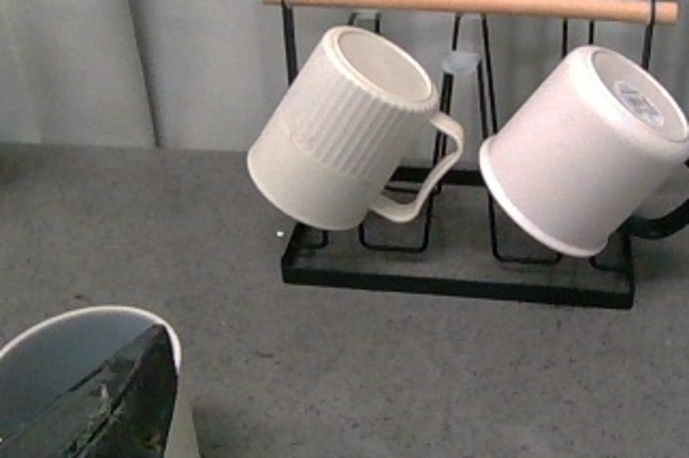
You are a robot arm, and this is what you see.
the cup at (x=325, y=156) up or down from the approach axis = Down.
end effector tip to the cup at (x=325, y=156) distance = 0.383 meters.
